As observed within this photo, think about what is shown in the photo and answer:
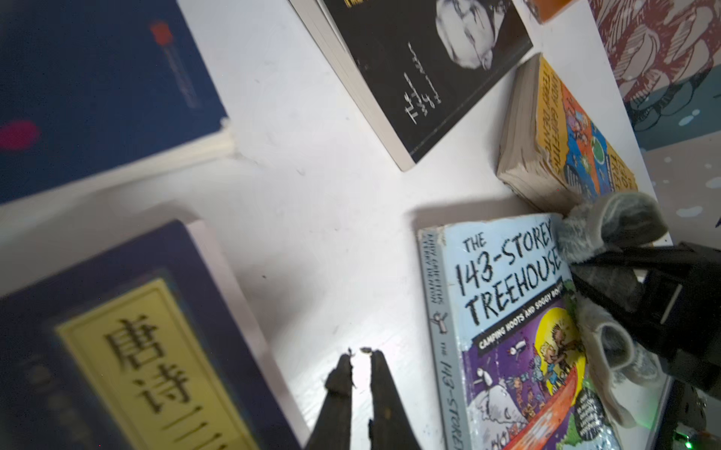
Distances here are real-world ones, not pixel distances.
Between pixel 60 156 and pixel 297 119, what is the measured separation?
9.1 centimetres

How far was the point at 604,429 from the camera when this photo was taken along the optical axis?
201 millimetres

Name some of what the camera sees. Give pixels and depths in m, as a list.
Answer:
- blue books (97,89): 0.087 m
- grey cloth (617,217): 0.203 m

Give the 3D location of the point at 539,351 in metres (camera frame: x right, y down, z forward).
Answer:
(0.124, 0.085, 0.175)

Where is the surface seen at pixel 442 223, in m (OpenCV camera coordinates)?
(0.058, 0.002, 0.177)

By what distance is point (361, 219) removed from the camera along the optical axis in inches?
5.77

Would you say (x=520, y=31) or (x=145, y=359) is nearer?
(x=145, y=359)

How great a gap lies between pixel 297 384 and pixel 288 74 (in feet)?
0.488

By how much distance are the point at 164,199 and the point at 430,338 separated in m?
0.158

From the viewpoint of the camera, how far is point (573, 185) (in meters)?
0.201

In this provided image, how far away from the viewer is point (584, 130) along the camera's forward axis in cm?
24.9

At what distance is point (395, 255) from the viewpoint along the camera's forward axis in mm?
155

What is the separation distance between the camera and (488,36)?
0.694 feet

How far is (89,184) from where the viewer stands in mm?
91

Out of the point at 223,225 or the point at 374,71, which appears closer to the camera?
the point at 223,225

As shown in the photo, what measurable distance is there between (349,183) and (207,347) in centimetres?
9.8

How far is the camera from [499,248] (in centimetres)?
16.9

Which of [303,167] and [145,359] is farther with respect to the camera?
[303,167]
